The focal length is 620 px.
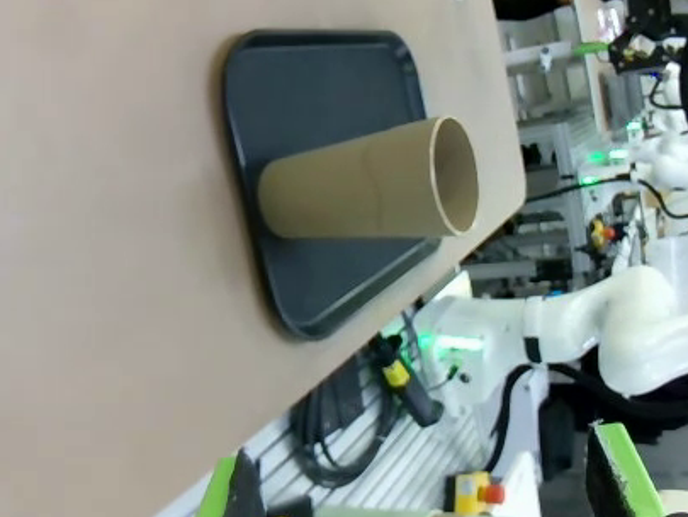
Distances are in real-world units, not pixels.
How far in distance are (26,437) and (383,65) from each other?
530 mm

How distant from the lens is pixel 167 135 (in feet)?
1.352

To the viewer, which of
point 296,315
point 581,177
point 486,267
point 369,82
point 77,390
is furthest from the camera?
point 486,267

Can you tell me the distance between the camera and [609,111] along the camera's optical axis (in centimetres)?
211.7

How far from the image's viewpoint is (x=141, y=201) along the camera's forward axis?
1.290ft

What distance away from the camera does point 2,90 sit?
1.005 ft

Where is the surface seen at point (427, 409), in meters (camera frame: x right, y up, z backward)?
(0.124, -0.230, -0.919)

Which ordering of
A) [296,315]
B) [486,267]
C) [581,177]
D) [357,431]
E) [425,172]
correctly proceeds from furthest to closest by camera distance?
[486,267] > [581,177] > [357,431] > [296,315] > [425,172]

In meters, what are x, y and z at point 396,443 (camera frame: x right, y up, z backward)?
(0.079, -0.286, -0.930)

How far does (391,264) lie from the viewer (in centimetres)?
65.8

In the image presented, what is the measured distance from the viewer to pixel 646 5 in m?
0.540

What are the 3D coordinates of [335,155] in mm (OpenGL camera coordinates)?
(-6, 74, -441)

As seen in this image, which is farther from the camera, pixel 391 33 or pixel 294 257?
pixel 391 33

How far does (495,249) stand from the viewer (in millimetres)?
2770

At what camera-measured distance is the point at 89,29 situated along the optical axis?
1.170 feet

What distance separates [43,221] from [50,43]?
10.8 centimetres

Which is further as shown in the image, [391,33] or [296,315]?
[391,33]

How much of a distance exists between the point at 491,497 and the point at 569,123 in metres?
1.679

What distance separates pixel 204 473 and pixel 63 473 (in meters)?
0.116

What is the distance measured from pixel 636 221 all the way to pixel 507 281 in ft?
2.282

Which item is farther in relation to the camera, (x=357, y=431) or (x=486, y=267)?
(x=486, y=267)

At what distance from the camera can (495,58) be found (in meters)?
1.015

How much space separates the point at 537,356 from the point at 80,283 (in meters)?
0.792
